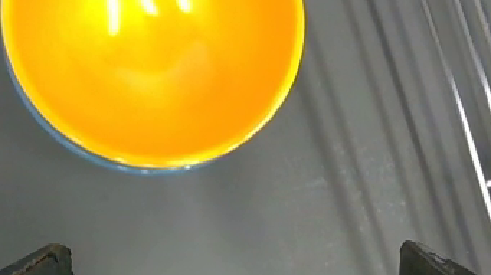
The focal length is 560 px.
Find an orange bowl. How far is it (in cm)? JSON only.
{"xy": [153, 12], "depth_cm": 24.9}
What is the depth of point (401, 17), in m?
0.290
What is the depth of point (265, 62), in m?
0.225
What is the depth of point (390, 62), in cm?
28.9
